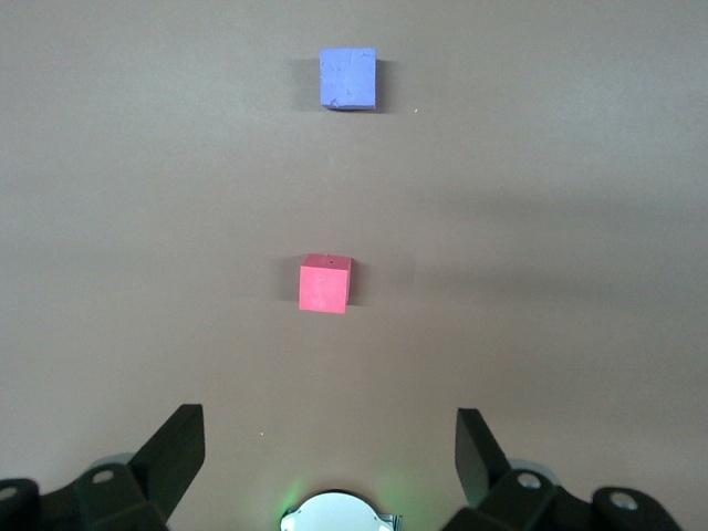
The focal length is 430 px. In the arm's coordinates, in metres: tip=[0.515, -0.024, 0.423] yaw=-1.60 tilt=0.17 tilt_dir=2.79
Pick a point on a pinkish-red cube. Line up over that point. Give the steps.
Pinkish-red cube: at (325, 273)
Spot straight below the gripper: (366, 237)
Error right in the image ~ -0.050 m
Error up in the image ~ -0.035 m
Image right, in the arm's axes = (cos(yaw), sin(yaw)) = (cos(-1.60), sin(-1.60)) = (-0.029, -1.000)
Image up, in the arm's axes = (-sin(yaw), cos(yaw)) = (1.000, -0.029)
Move = error right * image right + error up * image up = -0.050 * (-0.029, -1.000) + (-0.035) * (1.000, -0.029) = (-0.034, 0.051) m
Target = tip + move = (0.515, -0.024) + (-0.034, 0.051) = (0.481, 0.027) m
Distance to move = sqrt((-0.034)**2 + 0.051**2) = 0.061 m
Already lined up (within 0.02 m)? 0.061 >= 0.02, so no
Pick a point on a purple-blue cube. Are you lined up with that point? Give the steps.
Purple-blue cube: at (347, 69)
Spot straight below the gripper: (366, 237)
Error right in the image ~ -0.017 m
Error up in the image ~ 0.200 m
Image right, in the arm's axes = (cos(yaw), sin(yaw)) = (cos(-1.60), sin(-1.60)) = (-0.029, -1.000)
Image up, in the arm's axes = (-sin(yaw), cos(yaw)) = (1.000, -0.029)
Move = error right * image right + error up * image up = -0.017 * (-0.029, -1.000) + 0.200 * (1.000, -0.029) = (0.200, 0.011) m
Target = tip + move = (0.515, -0.024) + (0.200, 0.011) = (0.715, -0.013) m
Distance to move = sqrt(0.200**2 + 0.011**2) = 0.200 m
Lined up (within 0.02 m)? 0.200 >= 0.02, so no
